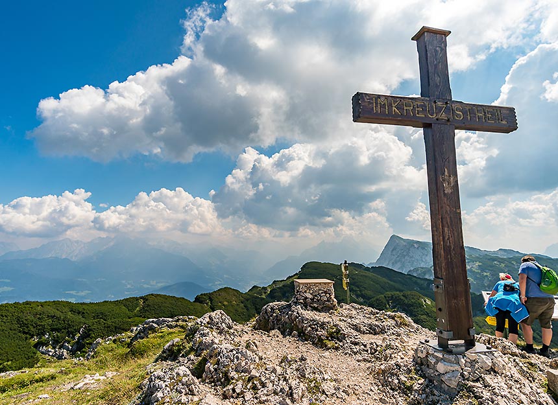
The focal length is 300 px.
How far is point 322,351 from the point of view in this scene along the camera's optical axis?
10953 millimetres

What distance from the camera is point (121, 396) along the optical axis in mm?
7527

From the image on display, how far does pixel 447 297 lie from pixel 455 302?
0.27 meters

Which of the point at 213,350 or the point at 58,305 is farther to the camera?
the point at 58,305

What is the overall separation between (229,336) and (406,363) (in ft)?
21.1

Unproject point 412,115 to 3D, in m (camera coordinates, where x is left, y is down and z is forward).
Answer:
(-3.40, -2.22, 7.71)

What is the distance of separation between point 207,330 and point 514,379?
851 centimetres

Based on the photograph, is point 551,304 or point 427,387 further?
point 551,304

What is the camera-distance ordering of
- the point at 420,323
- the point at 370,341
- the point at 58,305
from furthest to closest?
the point at 420,323, the point at 58,305, the point at 370,341

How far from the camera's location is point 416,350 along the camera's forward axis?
7.74 metres

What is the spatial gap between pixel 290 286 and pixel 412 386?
65598mm

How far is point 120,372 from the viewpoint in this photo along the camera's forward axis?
423 inches

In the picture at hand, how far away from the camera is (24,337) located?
20828 millimetres

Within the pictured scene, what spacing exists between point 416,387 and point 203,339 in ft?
19.1

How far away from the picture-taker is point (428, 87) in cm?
816

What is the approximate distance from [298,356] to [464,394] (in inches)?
185

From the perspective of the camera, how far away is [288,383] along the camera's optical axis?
6.90m

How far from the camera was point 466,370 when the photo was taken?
6.59m

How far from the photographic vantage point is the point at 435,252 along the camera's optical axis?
7531 millimetres

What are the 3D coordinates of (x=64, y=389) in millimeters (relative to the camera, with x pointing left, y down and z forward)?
(6741, 5894, 9500)

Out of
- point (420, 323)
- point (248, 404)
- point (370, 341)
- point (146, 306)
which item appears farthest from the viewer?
point (420, 323)

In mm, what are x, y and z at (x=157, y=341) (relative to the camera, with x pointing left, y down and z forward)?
(6063, 6920, 15062)

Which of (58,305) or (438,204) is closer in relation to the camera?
(438,204)
